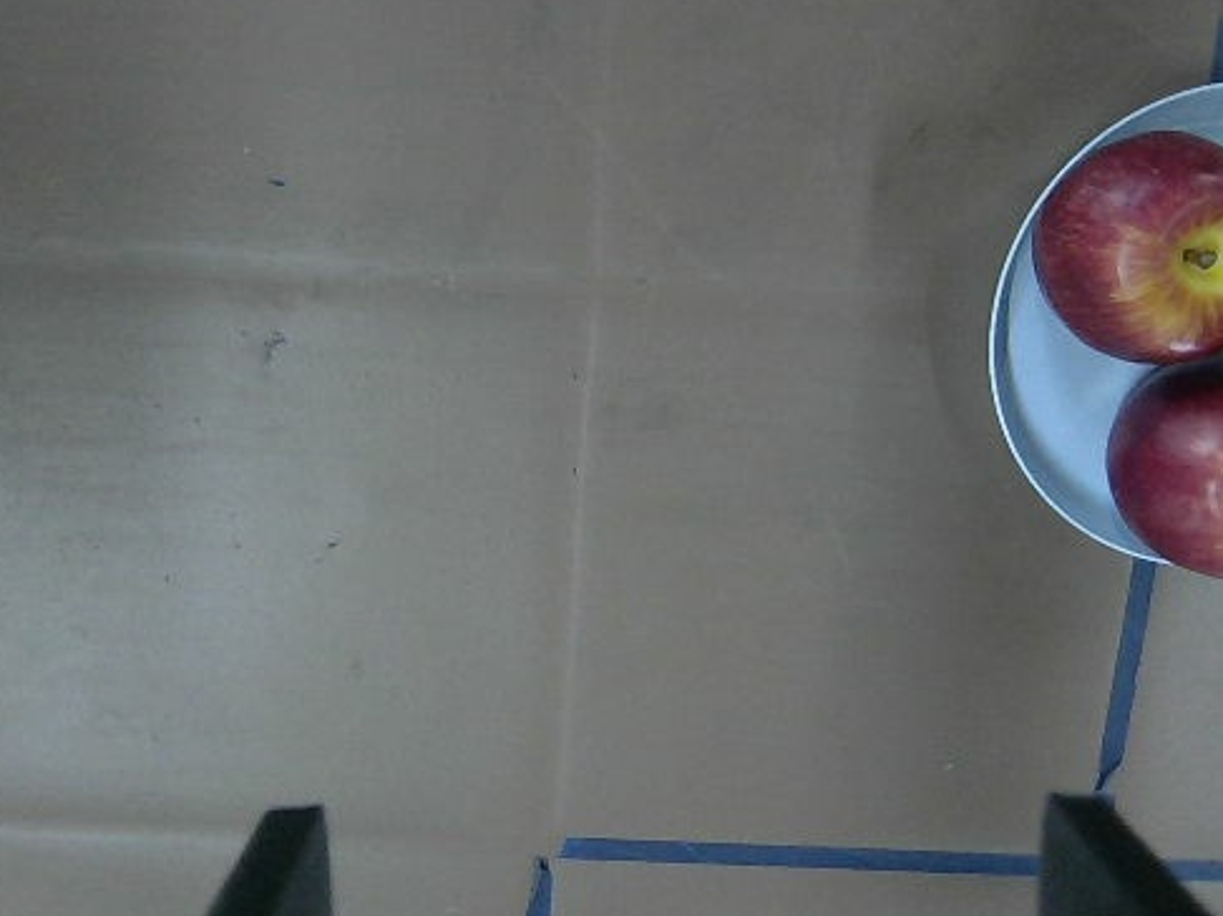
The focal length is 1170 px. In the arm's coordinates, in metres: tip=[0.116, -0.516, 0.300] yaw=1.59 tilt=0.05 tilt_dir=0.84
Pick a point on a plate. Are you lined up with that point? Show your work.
Plate: at (1040, 408)
Going straight down, the gripper lands at: (600, 454)
Error right in the picture ≈ 0.171 m
Error up in the picture ≈ 0.014 m
Picture right, in the arm's axes = (cos(yaw), sin(yaw)) = (cos(1.59), sin(1.59)) = (-0.019, 1.000)
Picture up, in the arm's axes = (-sin(yaw), cos(yaw)) = (-1.000, -0.019)
Move = error right × picture right + error up × picture up = 0.171 × (-0.019, 1.000) + 0.014 × (-1.000, -0.019) = (-0.017, 0.171) m
New position = tip + move = (0.116, -0.516) + (-0.017, 0.171) = (0.099, -0.345) m
Distance to move = √((-0.017)² + 0.171²) = 0.172 m
Lined up (within 0.02 m)? 0.172 ≥ 0.02, so no
